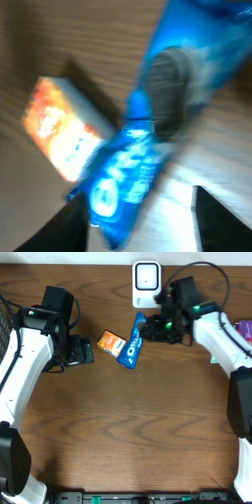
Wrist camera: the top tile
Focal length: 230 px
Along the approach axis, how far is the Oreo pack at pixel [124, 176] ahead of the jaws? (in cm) 4.4cm.
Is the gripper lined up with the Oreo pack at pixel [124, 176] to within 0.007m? no
